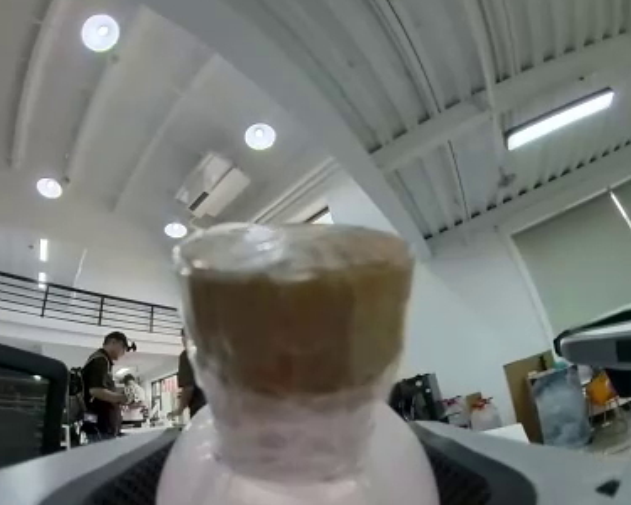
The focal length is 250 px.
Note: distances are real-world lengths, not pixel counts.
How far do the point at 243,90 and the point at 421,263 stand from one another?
4158 mm

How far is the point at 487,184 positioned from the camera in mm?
2806

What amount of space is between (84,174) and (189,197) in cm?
265.1

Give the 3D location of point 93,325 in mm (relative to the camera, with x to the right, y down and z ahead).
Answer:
(-4686, 1346, 4047)

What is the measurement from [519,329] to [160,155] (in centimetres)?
680.6

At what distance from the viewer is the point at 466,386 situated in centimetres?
269.9

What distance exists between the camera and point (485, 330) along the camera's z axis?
9.381 feet

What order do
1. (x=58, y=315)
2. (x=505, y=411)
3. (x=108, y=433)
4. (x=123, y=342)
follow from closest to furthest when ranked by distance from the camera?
(x=108, y=433) < (x=123, y=342) < (x=505, y=411) < (x=58, y=315)

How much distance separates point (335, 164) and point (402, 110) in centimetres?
320.4

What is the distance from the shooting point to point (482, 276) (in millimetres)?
3138

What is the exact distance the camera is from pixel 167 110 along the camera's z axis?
4.179 meters

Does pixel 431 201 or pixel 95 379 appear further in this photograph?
pixel 431 201

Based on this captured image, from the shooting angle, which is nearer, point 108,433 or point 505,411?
point 108,433

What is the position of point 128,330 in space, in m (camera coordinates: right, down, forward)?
(-4.313, 1.654, 4.747)

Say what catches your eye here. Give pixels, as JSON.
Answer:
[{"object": "bottle", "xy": [302, 504]}]

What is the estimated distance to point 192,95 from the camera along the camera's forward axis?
13.128ft

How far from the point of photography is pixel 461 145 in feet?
7.332

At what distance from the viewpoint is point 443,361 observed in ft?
9.803
